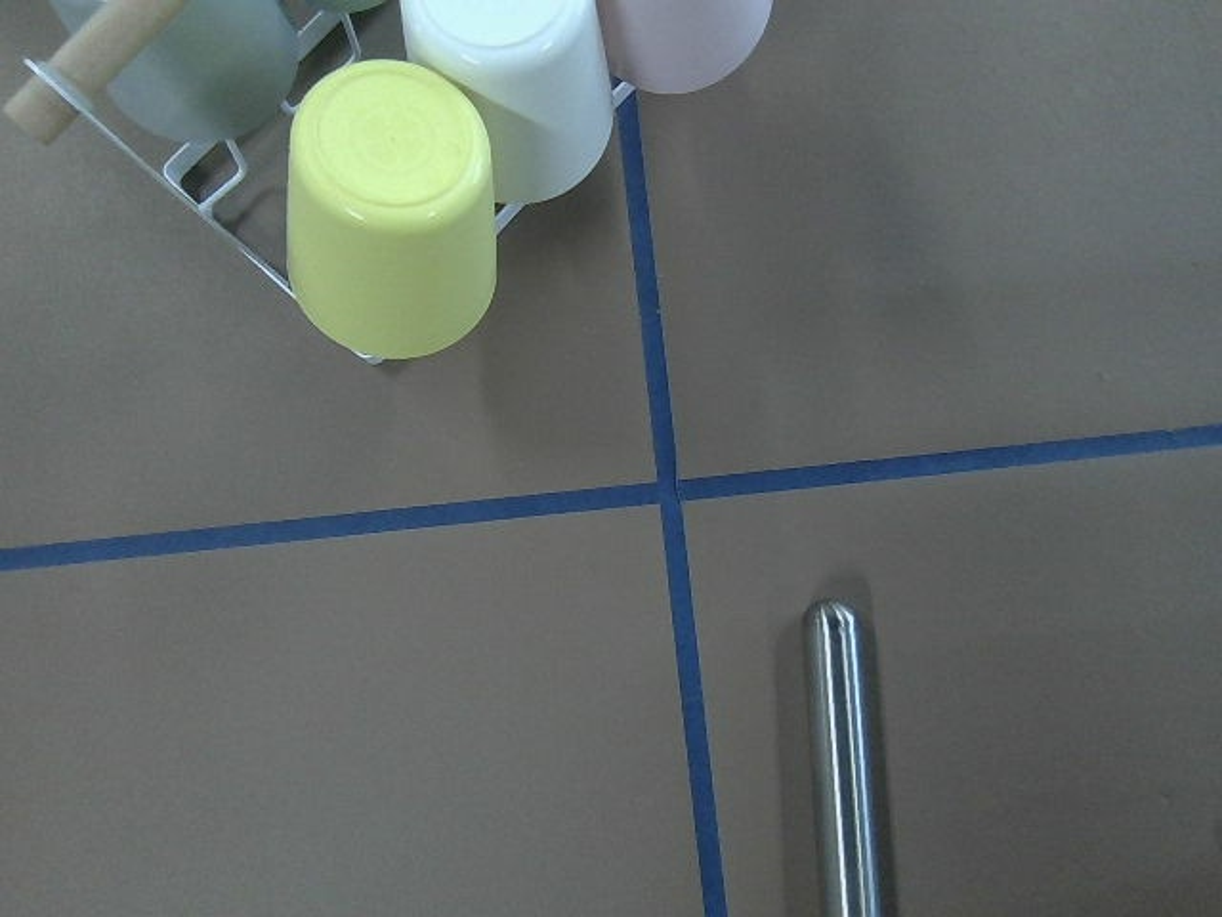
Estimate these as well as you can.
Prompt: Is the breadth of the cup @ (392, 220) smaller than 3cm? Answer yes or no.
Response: no

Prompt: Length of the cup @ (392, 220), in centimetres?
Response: 9.7cm

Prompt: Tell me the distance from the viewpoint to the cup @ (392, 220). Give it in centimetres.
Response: 25.4cm

